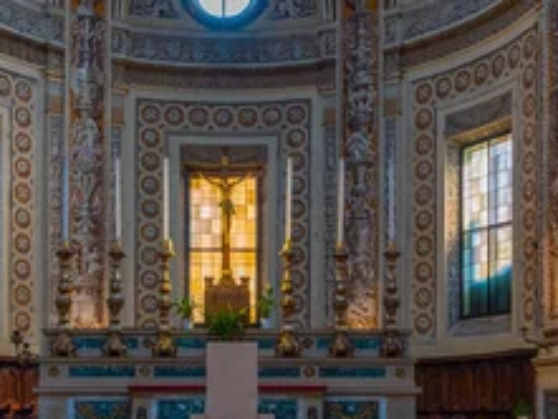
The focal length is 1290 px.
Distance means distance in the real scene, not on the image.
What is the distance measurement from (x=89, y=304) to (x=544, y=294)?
8463 mm

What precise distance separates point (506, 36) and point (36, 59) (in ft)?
28.0

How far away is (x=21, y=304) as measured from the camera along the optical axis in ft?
76.3

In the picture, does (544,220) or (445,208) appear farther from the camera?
(445,208)

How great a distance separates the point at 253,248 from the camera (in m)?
25.0

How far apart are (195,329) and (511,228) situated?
7904mm

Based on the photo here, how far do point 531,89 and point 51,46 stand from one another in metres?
8.82

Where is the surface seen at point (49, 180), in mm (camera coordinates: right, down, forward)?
(-4229, -529, 23821)

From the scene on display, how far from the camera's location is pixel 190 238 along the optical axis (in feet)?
82.3

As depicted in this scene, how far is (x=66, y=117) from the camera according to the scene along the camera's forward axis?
78.5ft

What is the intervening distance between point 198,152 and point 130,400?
11113 millimetres

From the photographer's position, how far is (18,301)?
23238 millimetres

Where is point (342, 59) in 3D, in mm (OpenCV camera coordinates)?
(1182, -2806, 24463)

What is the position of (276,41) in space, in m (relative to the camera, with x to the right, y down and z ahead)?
(-0.05, -3.25, 25.38)

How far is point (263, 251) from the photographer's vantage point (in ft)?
81.7

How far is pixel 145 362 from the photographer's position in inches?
576

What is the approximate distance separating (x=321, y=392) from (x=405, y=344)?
1445 mm

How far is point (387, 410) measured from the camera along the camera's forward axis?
47.9ft

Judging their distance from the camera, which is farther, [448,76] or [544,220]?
[448,76]

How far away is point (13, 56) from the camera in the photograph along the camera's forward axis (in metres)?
23.6

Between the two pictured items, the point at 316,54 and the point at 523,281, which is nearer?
the point at 523,281
